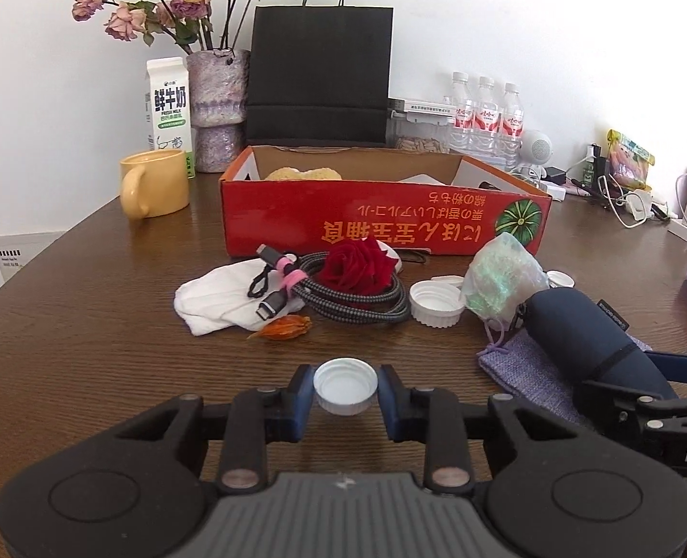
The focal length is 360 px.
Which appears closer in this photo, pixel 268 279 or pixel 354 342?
pixel 354 342

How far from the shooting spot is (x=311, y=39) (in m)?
0.54

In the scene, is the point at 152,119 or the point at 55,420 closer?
the point at 55,420

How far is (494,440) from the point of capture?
0.08 m

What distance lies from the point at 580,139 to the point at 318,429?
936 millimetres

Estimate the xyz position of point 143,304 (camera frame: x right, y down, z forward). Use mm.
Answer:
(-156, 20, 249)

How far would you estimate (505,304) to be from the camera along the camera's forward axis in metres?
0.22

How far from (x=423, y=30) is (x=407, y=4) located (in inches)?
2.77

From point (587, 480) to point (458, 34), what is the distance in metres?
0.83

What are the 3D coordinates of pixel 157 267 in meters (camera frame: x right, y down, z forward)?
(-0.173, -0.011, 0.303)

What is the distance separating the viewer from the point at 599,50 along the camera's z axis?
602 mm

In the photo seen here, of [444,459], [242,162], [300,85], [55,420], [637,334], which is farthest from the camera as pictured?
[300,85]

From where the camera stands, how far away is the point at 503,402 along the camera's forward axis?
9.1 centimetres

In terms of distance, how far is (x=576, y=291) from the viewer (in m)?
0.20

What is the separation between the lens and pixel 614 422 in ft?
0.43

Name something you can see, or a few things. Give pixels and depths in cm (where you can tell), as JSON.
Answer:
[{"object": "white cloth", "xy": [219, 300], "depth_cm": 23.8}, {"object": "crumpled plastic bag", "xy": [503, 279], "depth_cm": 22.1}, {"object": "small white bottle cap", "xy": [345, 387], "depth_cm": 13.4}, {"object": "red cardboard box", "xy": [387, 224], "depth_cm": 31.8}, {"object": "coiled cable", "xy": [348, 295]}, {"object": "yellow mug", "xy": [154, 190], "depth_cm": 40.2}]

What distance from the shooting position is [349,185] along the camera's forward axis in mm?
293

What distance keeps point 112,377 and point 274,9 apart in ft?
2.09
